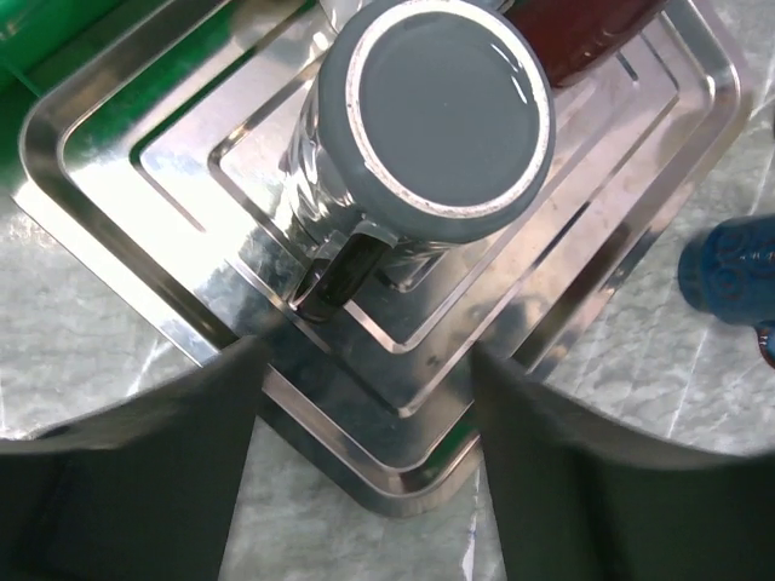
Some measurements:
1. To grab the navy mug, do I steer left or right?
I'd say right.
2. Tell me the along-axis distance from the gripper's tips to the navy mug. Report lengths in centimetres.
9.9 cm more.
